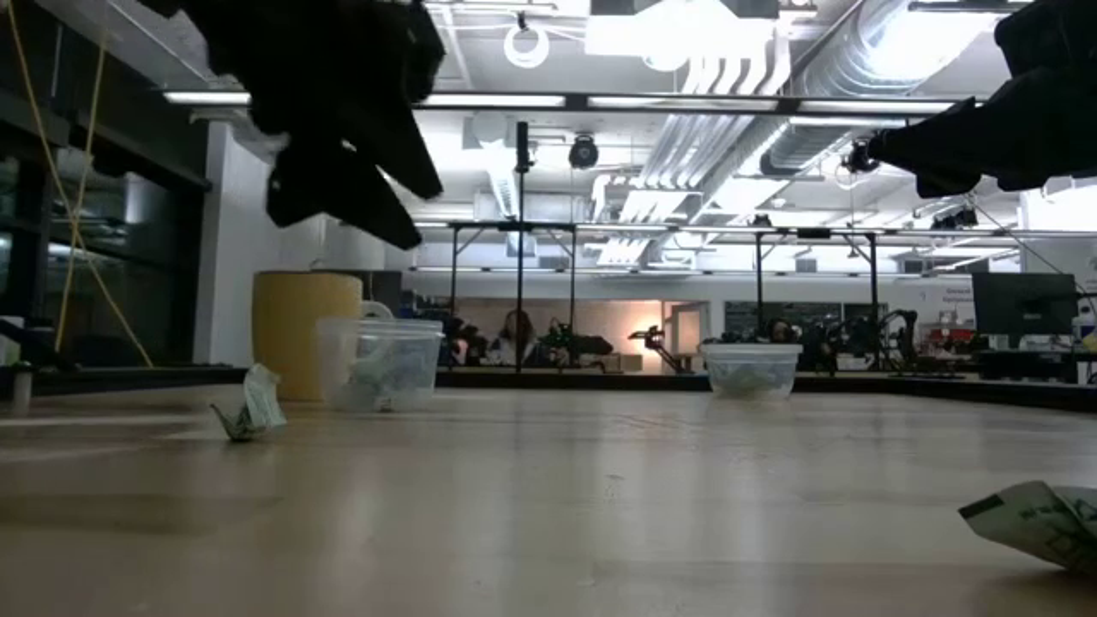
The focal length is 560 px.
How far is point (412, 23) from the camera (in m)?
0.315
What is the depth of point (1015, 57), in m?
0.365
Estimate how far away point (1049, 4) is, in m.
0.326
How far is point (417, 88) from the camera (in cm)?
34.8
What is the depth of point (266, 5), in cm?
23.0
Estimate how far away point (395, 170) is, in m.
0.262
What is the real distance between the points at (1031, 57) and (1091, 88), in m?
0.045
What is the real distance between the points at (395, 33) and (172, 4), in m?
0.168
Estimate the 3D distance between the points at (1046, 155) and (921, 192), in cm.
12.9
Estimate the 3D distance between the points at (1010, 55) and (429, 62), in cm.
37.8
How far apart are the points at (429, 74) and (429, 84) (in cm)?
0.6
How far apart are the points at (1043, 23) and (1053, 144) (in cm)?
8.4
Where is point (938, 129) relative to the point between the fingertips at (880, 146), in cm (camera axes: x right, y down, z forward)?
2.3, -0.4, -2.2
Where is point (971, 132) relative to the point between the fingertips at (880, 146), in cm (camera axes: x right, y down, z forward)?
4.0, -0.1, -2.5
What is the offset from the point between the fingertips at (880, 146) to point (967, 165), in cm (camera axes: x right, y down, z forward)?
3.8, 1.9, -2.6
